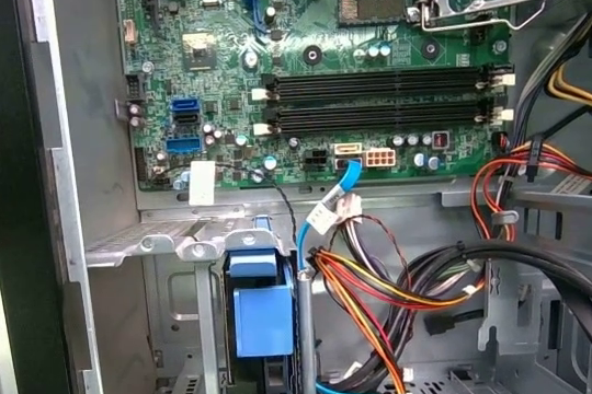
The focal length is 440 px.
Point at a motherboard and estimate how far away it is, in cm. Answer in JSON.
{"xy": [289, 80], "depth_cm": 27.4}
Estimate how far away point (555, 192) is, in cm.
25.4
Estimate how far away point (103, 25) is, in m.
0.25
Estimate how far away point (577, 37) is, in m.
0.26
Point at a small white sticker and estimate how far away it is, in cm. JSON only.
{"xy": [202, 186], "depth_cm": 23.0}
